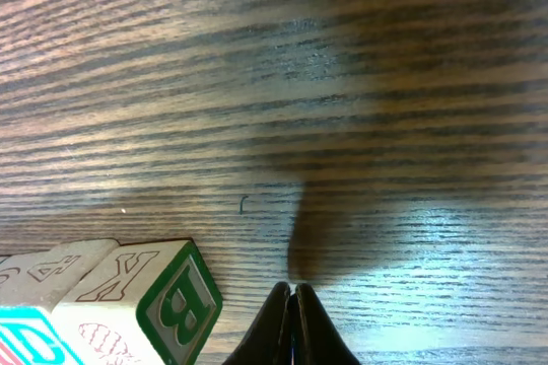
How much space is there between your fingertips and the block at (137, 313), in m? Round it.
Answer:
0.04 m.
